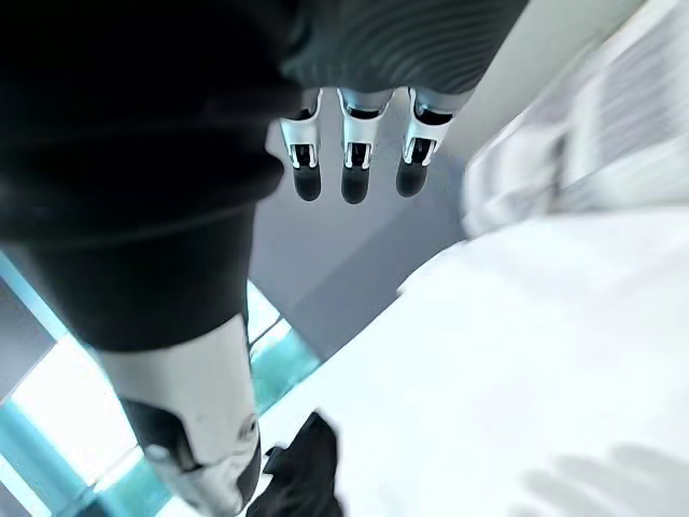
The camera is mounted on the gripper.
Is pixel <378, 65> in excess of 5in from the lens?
No
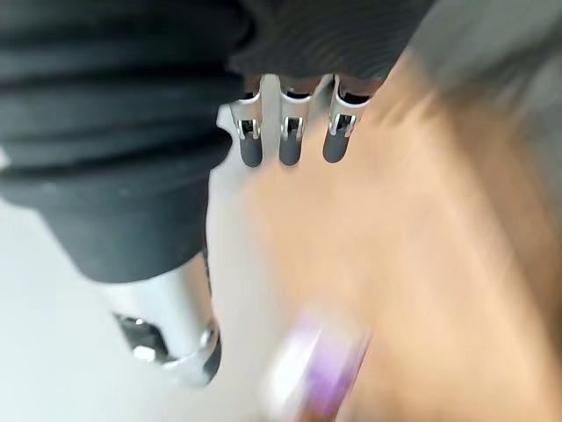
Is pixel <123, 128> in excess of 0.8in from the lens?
Yes
